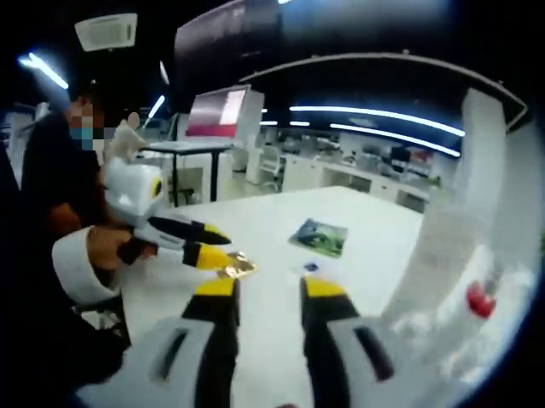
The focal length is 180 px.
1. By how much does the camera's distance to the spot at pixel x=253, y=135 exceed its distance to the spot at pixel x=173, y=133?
2.88 m
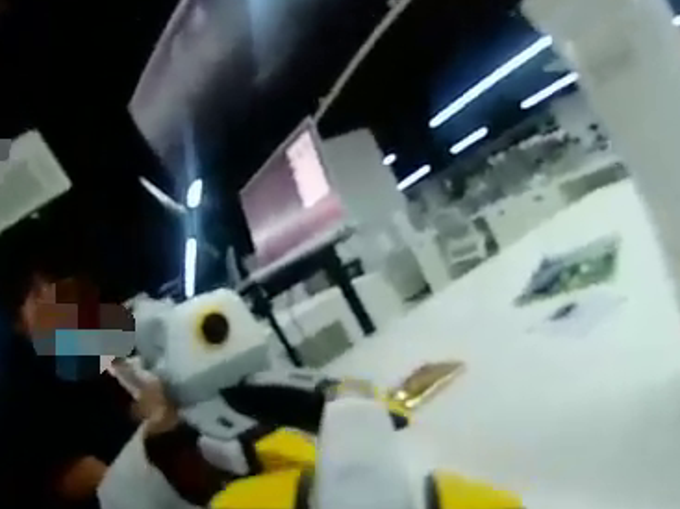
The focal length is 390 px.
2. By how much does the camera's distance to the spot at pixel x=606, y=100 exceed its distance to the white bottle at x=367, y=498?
0.03 m
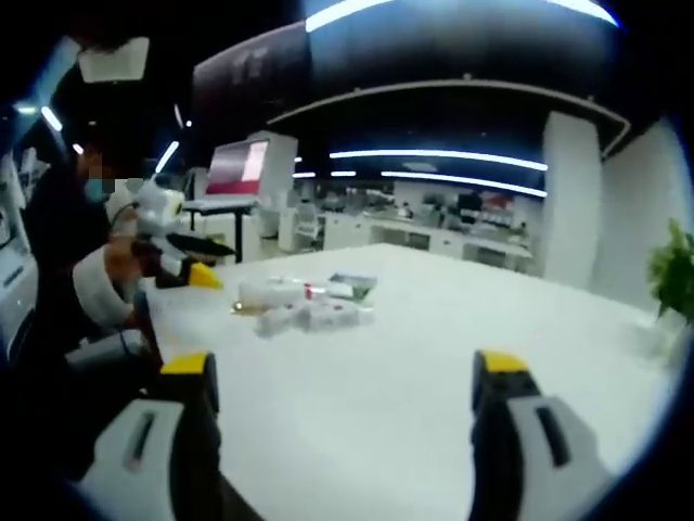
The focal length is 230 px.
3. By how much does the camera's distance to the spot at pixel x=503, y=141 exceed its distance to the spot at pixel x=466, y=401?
2.69 m
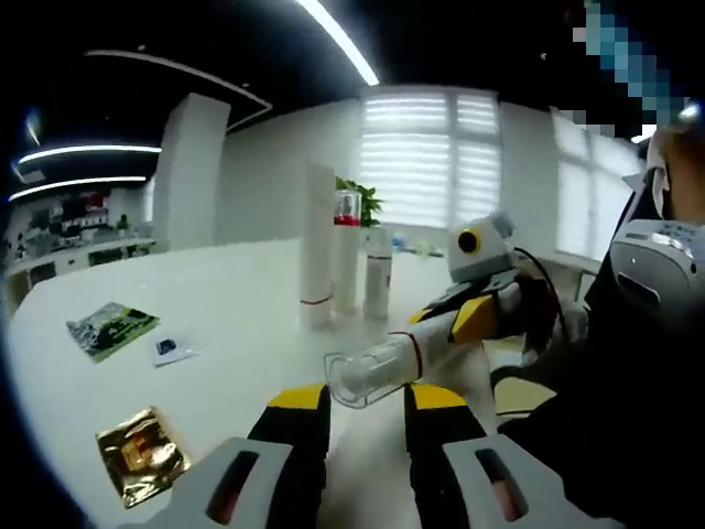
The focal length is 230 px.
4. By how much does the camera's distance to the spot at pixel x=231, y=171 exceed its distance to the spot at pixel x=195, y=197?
1.02 m
